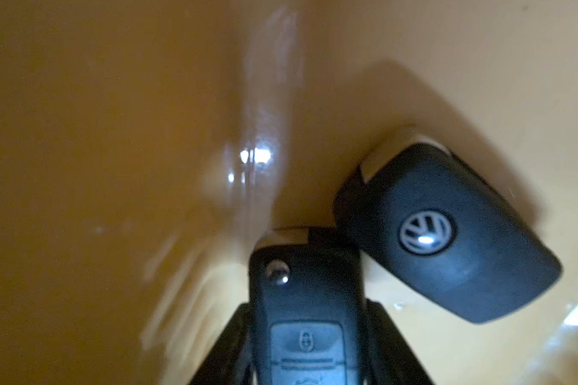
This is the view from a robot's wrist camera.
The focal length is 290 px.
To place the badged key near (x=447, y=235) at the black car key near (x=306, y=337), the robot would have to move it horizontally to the left in the image.
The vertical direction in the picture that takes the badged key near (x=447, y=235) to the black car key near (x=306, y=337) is down.
